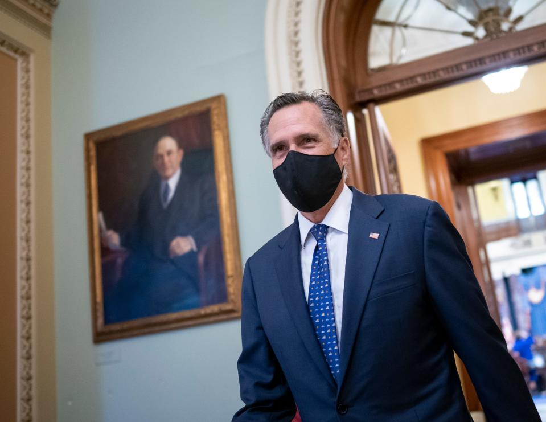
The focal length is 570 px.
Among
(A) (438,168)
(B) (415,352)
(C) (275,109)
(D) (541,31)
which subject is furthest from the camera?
(A) (438,168)

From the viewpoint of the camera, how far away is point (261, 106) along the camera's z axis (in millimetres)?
3398

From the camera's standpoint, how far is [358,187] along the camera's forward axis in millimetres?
3174

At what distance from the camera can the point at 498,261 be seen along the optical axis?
15.5 metres

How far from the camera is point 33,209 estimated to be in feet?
12.0

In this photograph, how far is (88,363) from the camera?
3508mm

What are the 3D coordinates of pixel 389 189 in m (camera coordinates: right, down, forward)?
(0.73, -0.13, 3.59)

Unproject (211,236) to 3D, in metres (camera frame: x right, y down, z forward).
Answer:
(-0.36, 0.15, 3.34)

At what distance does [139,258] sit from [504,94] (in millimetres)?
4056

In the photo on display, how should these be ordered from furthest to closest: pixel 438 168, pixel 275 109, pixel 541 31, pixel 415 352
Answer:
pixel 438 168, pixel 541 31, pixel 275 109, pixel 415 352

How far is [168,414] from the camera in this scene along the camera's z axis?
10.7ft

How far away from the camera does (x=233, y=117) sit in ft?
11.4

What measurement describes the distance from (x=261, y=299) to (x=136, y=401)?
5.99 ft

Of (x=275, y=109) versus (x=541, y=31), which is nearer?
(x=275, y=109)

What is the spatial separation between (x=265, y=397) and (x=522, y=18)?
2780mm

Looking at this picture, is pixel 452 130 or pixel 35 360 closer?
pixel 35 360

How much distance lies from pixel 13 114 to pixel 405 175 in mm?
3562

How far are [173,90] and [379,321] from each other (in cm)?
251

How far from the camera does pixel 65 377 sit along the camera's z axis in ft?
11.6

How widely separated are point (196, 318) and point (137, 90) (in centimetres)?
155

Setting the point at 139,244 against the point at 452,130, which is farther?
the point at 452,130

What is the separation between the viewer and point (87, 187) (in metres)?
3.75

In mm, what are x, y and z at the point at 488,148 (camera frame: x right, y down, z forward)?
(2332, -671, 6199)
